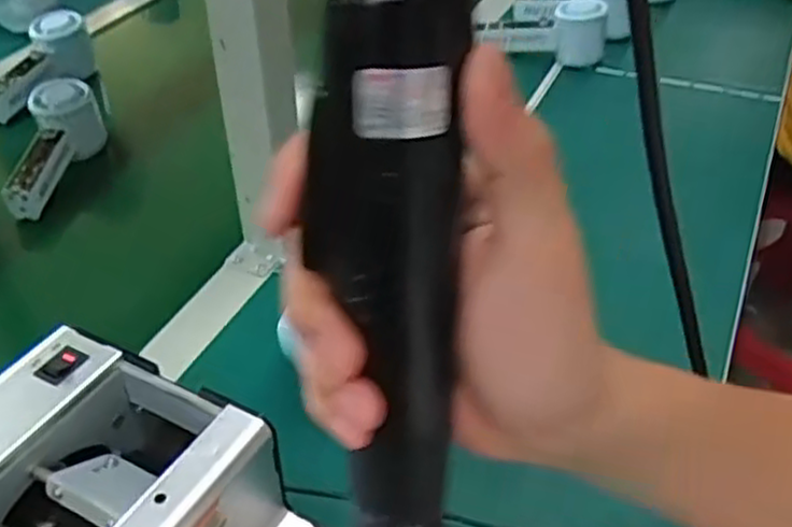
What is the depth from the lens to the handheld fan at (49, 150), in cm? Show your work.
Edges: (74, 78), (33, 222)
Physical size across the view ≈ 13.8 cm
Apparent size = sqrt((74 - 33)^2 + (222 - 78)^2) = 150 px
Focal length ≈ 780 px
Depth = focal length * physical size / apparent size = 780 * 13.8 / 150 = 71.8 cm
